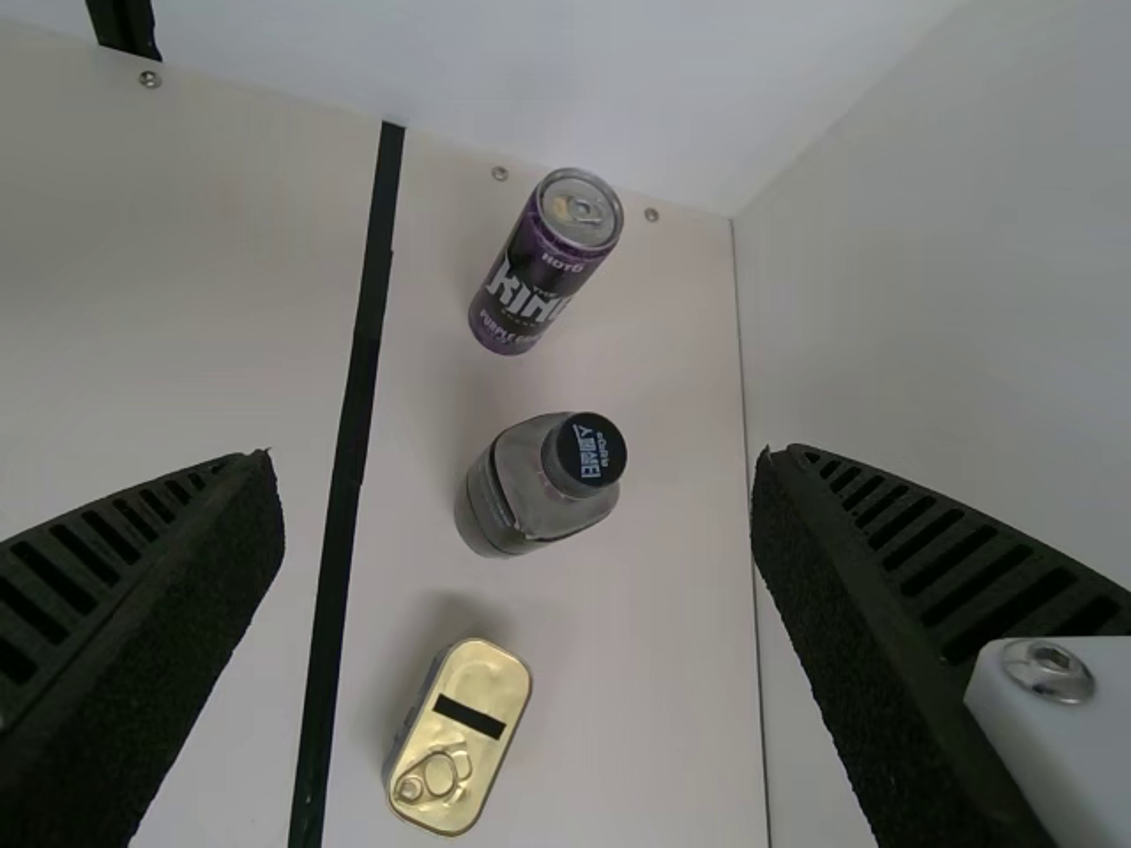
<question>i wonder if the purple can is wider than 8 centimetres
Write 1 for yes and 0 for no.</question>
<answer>0</answer>
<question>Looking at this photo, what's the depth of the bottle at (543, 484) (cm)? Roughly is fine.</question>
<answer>35 centimetres</answer>
